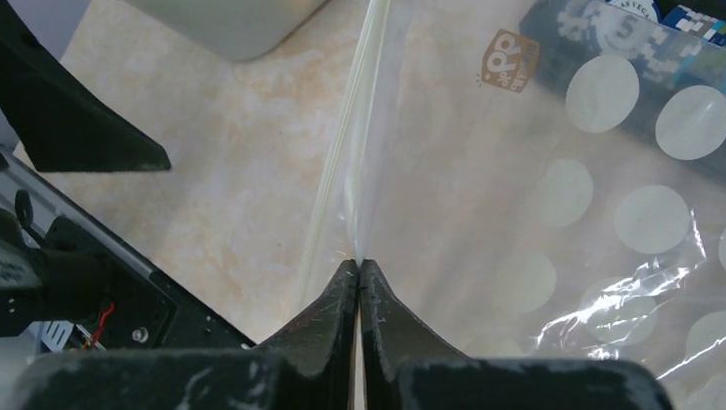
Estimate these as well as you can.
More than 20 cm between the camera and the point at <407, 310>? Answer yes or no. No
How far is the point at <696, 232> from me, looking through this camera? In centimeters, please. Depth: 24.7 cm.
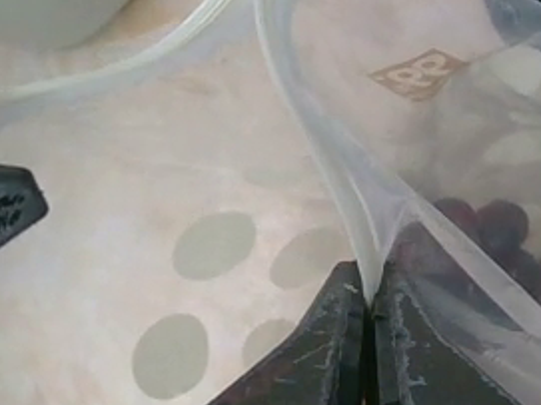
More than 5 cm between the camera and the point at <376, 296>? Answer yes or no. Yes
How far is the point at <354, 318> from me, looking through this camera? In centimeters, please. Depth: 11.5 cm.
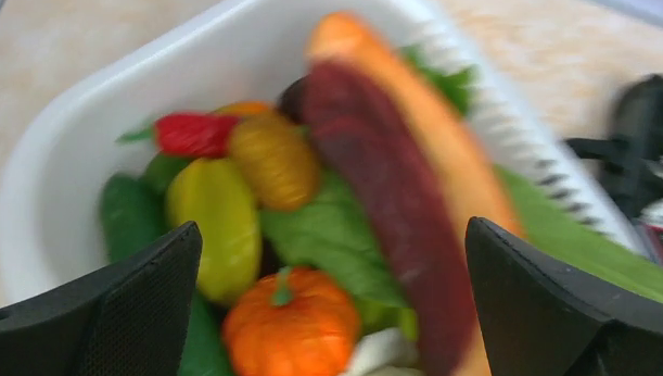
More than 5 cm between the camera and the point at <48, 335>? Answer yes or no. Yes
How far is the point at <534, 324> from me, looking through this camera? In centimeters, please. Depth: 9.9 cm.
